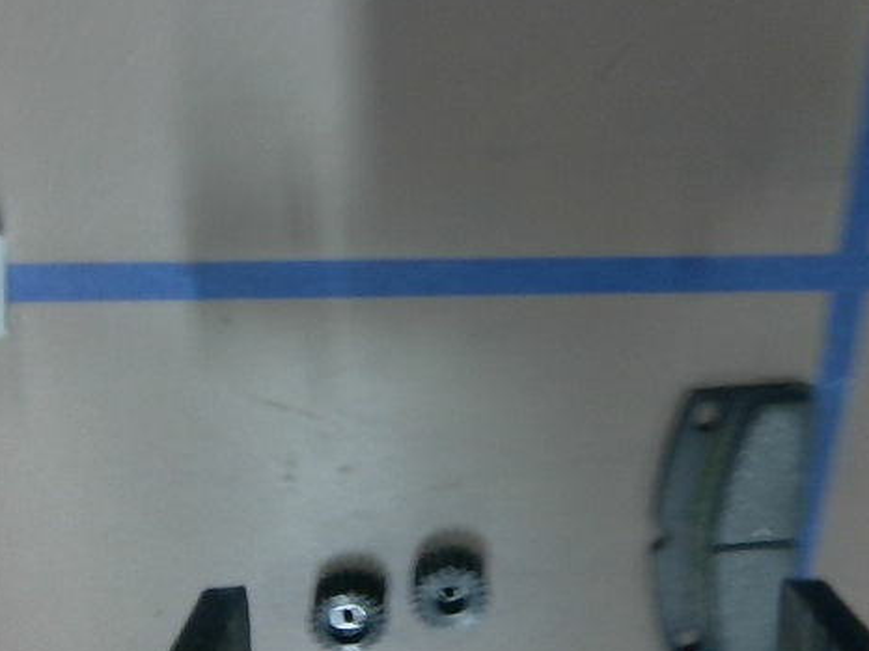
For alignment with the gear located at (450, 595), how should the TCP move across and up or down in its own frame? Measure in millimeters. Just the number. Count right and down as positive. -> [-11, 36]
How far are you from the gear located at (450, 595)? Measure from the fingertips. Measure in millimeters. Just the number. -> 87
